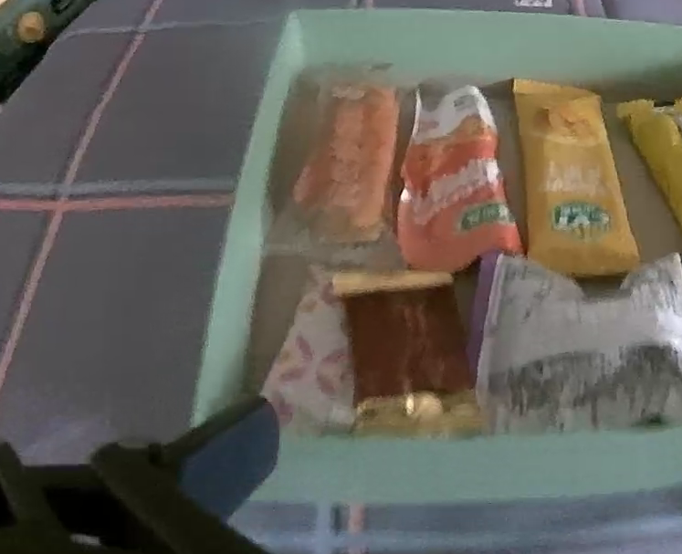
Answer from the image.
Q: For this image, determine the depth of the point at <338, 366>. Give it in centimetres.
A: 26.0 cm.
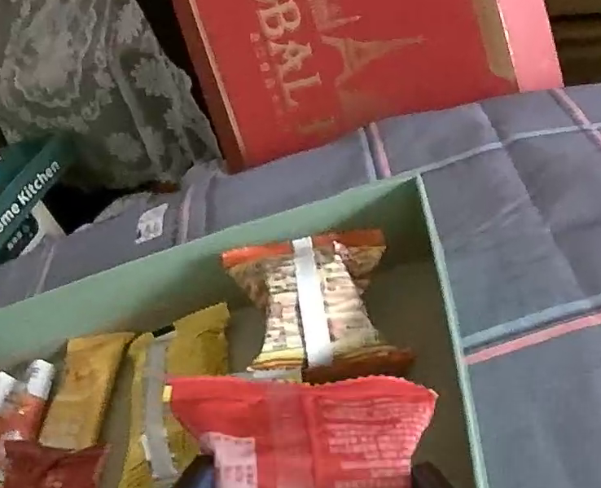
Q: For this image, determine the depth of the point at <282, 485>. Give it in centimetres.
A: 13.2 cm.
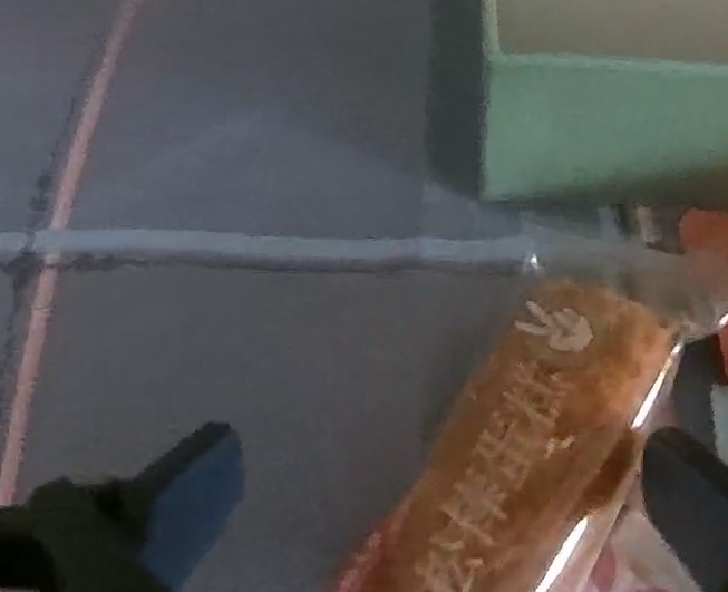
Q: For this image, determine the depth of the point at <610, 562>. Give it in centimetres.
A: 16.9 cm.
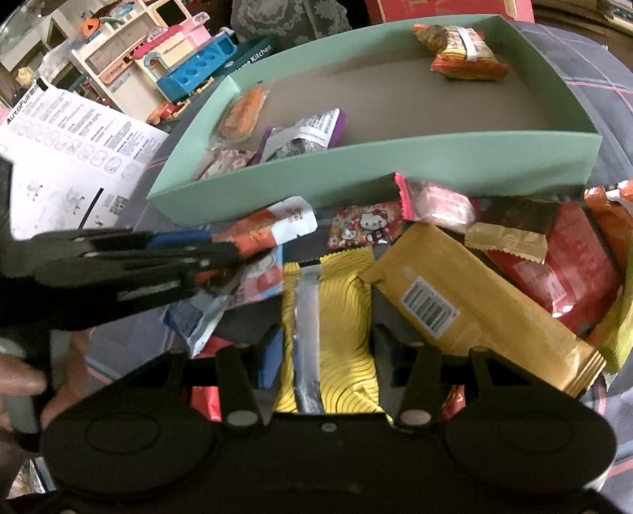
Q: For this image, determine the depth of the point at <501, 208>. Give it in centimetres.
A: 15.8 cm.
